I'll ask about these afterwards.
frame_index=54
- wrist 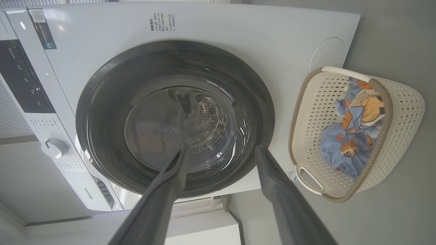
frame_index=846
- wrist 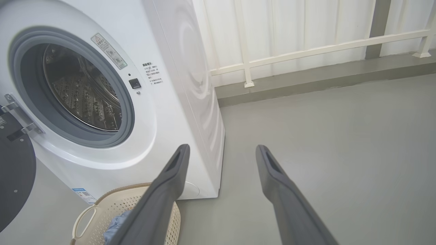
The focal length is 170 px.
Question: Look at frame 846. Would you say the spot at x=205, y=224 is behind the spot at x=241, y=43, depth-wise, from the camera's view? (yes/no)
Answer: no

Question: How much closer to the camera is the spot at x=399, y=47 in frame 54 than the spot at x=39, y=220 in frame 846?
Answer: 42.6 centimeters

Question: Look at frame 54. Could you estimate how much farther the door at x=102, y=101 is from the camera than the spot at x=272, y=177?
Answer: approx. 25.1 centimeters

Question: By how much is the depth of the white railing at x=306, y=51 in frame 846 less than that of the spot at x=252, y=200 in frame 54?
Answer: 22.3 centimeters

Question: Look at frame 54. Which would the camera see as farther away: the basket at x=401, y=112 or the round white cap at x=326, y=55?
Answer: the round white cap

